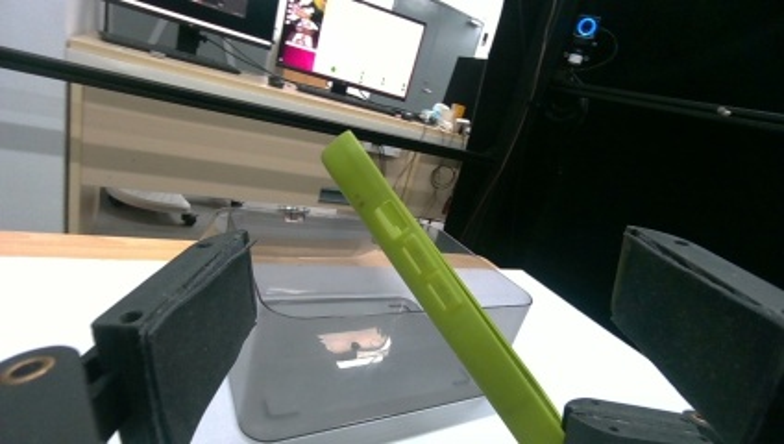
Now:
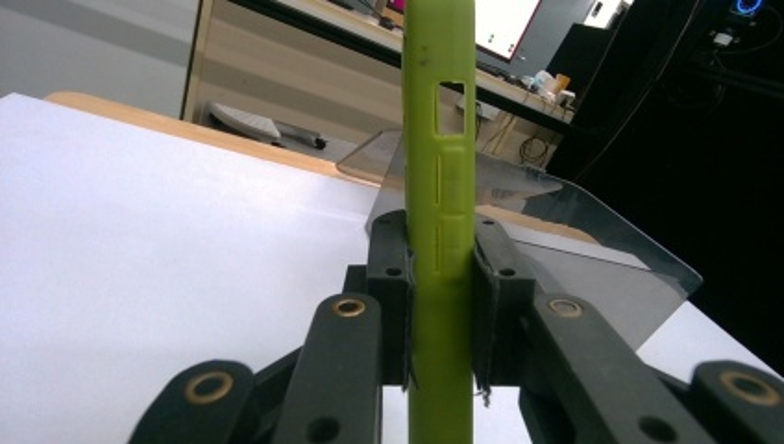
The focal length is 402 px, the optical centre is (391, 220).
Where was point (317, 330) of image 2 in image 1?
on the gripper
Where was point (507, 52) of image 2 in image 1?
[401, 91]
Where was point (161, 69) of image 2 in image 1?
[33, 162]
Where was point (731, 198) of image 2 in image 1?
[615, 194]
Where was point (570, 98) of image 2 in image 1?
[466, 125]
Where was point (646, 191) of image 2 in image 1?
[547, 199]
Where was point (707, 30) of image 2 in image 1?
[561, 52]
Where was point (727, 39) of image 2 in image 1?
[579, 58]
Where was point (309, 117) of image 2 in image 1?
[212, 184]
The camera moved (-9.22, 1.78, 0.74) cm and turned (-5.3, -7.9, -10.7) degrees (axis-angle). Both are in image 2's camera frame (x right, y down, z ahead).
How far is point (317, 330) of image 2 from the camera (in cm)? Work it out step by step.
Same point in image 1: it moves with the camera, so can't triangulate
Depth by eye ≈ 6.5 cm
